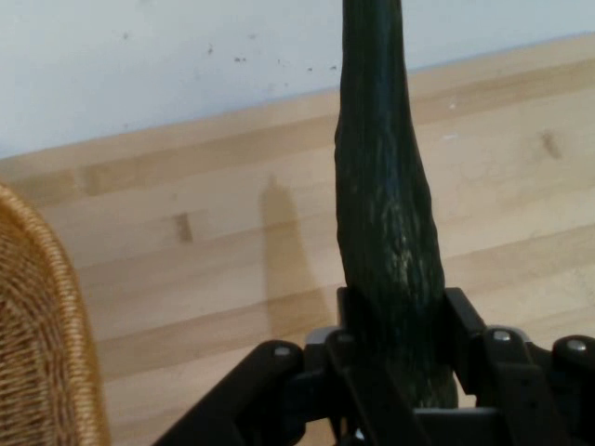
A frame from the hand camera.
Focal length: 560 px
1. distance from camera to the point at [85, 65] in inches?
about 17.3in
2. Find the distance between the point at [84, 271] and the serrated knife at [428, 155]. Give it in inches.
not in view
